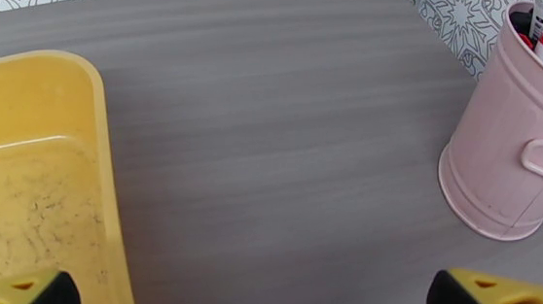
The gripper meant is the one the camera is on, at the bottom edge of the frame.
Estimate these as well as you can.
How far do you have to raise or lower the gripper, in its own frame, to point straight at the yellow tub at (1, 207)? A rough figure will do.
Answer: down 0.07 meters
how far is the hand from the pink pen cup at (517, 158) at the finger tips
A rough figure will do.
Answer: 0.16 meters
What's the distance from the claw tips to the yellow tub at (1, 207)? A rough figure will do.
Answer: 0.20 meters
